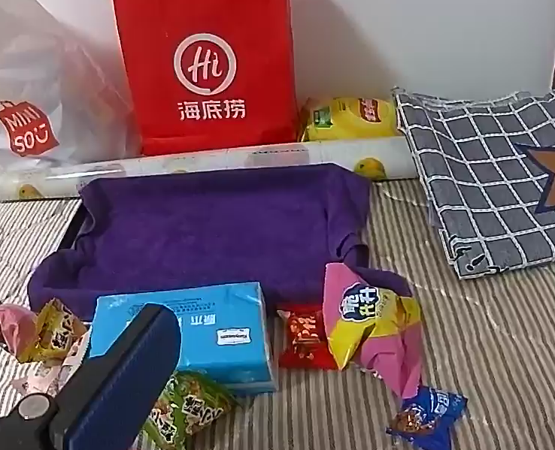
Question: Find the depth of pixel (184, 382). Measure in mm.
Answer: 335

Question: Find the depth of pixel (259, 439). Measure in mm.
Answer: 345

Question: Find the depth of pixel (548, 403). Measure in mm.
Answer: 321

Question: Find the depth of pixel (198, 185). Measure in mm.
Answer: 593

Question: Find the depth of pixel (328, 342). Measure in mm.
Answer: 372

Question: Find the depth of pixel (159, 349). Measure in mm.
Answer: 102

